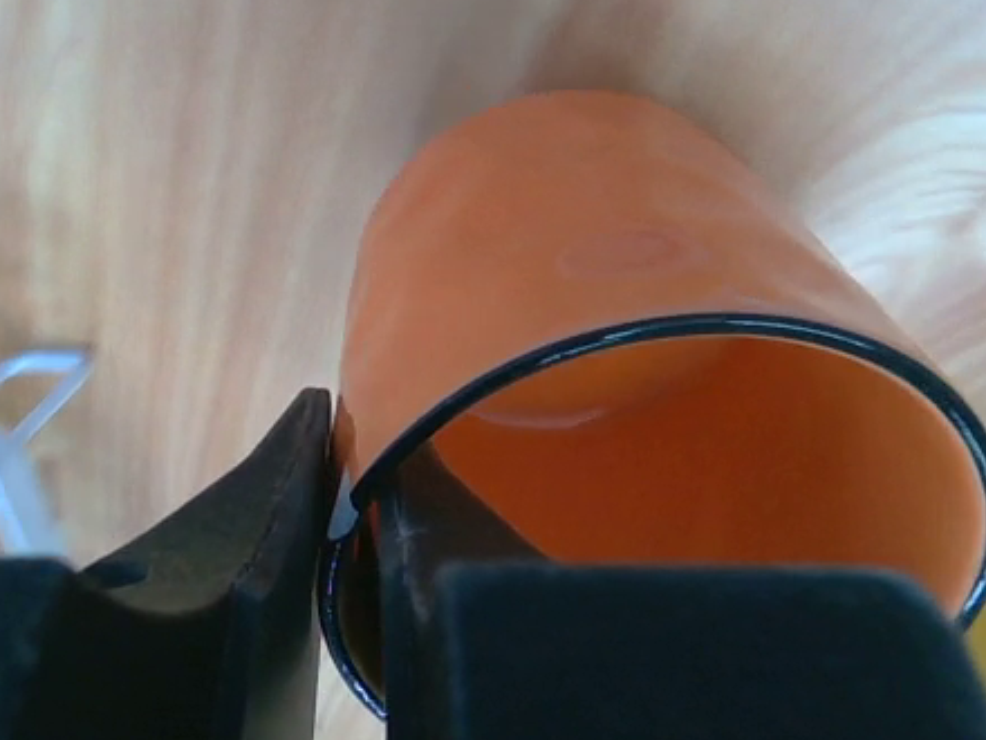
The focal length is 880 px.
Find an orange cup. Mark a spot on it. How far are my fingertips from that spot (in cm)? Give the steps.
Where the fingertips would meet: at (354, 414), depth ~ 14.9 cm
Orange cup: at (561, 254), depth ~ 11.5 cm
Forward = object depth - fingertip depth = 11.5 - 14.9 = -3.4 cm
Right of the fingertips ~ 2.9 cm
Down from the fingertips ~ -2.5 cm
Straight-line distance = sqrt(forward**2 + right**2 + down**2) = sqrt((-3.4)**2 + 2.9**2 + (-2.5)**2) = 5.1 cm
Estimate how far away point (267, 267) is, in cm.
23.1
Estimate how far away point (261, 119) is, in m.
0.207
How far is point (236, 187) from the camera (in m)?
0.220
